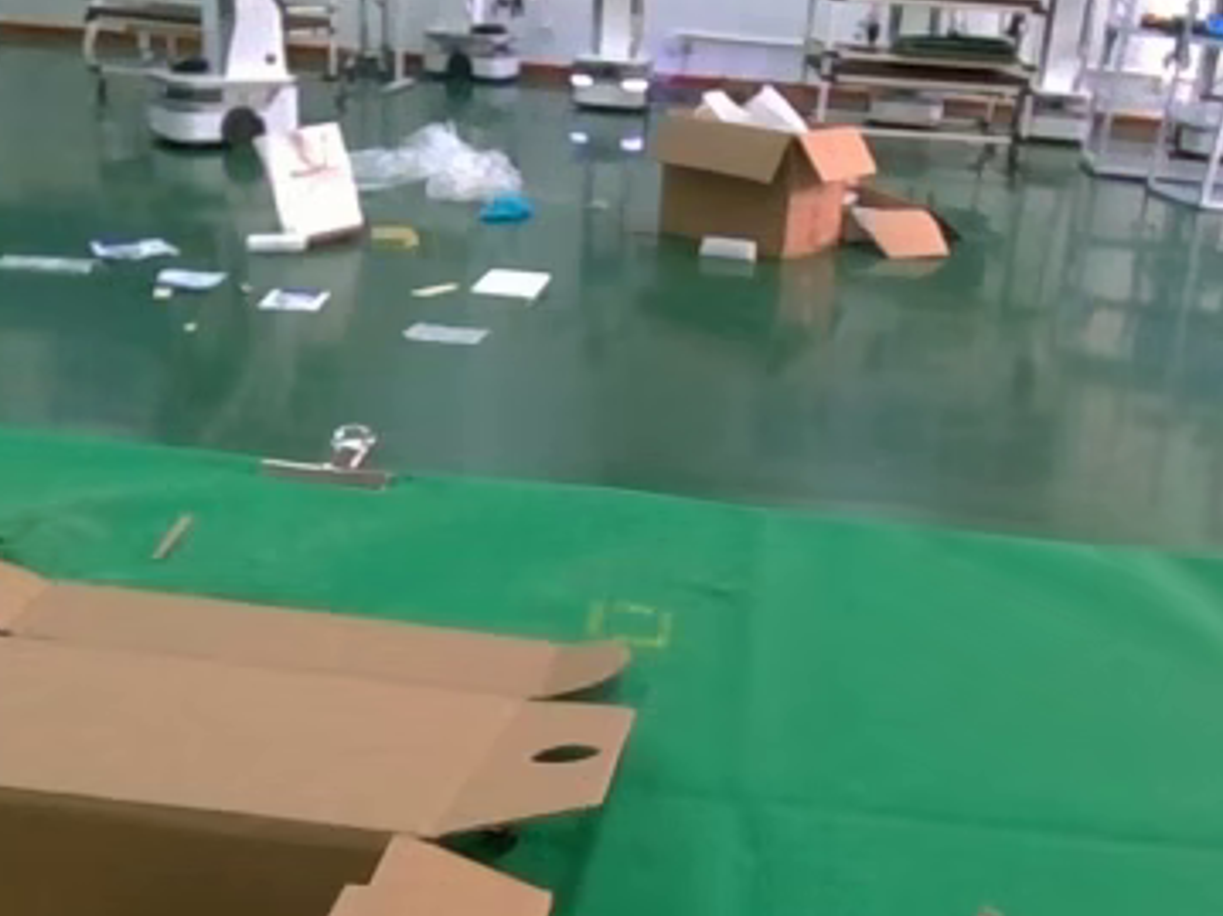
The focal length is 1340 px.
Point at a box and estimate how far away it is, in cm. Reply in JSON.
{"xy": [751, 182], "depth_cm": 418.2}
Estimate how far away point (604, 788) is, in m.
0.435
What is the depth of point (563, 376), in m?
3.294
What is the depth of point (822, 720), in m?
0.568
